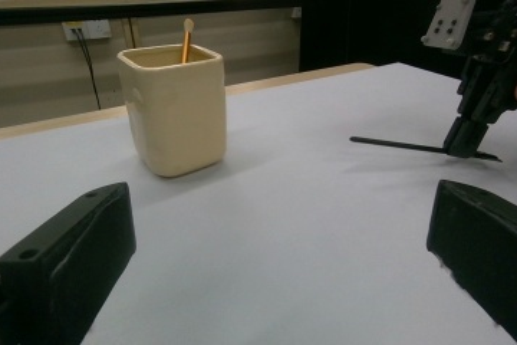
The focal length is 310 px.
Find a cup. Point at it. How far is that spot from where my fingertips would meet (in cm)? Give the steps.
Where the fingertips would meet: pixel (277, 193), depth ≈ 11.4 cm
Cup: pixel (173, 89), depth ≈ 26.2 cm
Ahead = object depth − fingertip depth = 26.2 − 11.4 = 14.8 cm
Right of the fingertips ≈ -7.5 cm
Down from the fingertips ≈ -7.7 cm
Distance = √(ahead² + right² + down²) = √(14.8² + (-7.5)² + (-7.7)²) = 18.3 cm
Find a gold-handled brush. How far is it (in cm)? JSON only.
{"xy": [190, 25], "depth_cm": 32.2}
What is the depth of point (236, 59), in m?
1.72
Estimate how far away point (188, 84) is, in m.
0.27
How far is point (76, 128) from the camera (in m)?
0.41
